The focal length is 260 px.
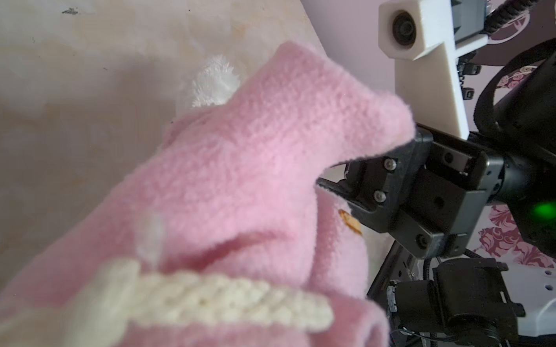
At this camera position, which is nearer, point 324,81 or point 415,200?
point 324,81

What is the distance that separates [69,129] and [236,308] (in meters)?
0.210

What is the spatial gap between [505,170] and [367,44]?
584 mm

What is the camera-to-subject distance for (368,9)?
2.143ft

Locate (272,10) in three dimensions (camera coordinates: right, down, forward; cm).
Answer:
(-1.3, -32.2, 52.4)

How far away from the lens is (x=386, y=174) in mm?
173

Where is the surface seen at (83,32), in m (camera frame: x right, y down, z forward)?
(-0.182, -0.123, 0.217)

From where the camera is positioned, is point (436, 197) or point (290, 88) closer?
point (290, 88)

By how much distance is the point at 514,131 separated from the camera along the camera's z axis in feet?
0.619

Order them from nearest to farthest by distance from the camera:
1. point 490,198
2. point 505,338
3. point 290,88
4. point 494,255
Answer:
point 290,88 → point 490,198 → point 505,338 → point 494,255

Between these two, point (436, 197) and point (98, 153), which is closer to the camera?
point (436, 197)

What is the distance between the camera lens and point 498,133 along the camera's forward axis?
0.643ft

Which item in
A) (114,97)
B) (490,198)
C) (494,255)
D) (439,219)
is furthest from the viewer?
(494,255)

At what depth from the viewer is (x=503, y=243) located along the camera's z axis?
2.096ft

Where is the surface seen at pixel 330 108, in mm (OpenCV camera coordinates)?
(14, -17, 71)

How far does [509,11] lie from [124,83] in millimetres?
291

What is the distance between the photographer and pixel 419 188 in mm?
177

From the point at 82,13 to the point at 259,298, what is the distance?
29.6 centimetres

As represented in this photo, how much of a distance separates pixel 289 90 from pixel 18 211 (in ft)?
0.643

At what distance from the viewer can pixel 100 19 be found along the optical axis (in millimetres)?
233

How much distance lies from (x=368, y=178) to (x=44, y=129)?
234 mm

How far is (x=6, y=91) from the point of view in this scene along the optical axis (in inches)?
6.51

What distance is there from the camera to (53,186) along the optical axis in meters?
0.173
